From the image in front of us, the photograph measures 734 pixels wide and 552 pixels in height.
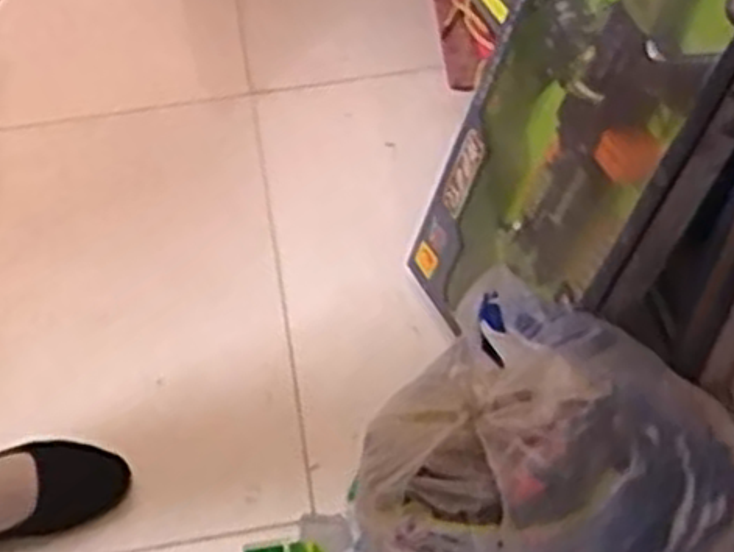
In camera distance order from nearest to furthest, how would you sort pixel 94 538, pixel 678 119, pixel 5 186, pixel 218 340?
pixel 678 119 < pixel 94 538 < pixel 218 340 < pixel 5 186

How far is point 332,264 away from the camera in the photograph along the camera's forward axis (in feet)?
3.743

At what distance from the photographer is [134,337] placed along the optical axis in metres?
1.104

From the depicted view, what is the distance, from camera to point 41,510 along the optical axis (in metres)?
0.954

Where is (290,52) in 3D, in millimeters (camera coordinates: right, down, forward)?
(-108, -314, 1400)

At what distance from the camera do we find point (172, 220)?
1.193m

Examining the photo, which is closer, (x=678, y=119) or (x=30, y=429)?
(x=678, y=119)

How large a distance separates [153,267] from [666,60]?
629 mm

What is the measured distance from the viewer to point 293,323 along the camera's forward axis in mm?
1104

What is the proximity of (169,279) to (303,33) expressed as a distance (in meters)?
0.456

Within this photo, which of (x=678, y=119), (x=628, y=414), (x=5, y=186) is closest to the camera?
(x=628, y=414)

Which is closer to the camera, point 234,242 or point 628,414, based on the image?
point 628,414

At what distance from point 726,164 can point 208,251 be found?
61.2cm

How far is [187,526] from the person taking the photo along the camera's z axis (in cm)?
96.6

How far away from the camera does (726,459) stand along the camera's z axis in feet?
2.426

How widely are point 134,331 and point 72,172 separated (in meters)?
0.244

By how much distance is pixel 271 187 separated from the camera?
1217 mm

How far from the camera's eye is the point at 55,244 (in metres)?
1.179

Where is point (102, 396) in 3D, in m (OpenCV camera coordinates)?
(-0.271, 0.122, 1.052)

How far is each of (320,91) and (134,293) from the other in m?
0.389

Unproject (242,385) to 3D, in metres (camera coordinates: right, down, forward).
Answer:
(-0.129, 0.112, 1.063)

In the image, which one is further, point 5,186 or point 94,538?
point 5,186

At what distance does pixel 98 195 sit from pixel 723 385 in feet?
2.432
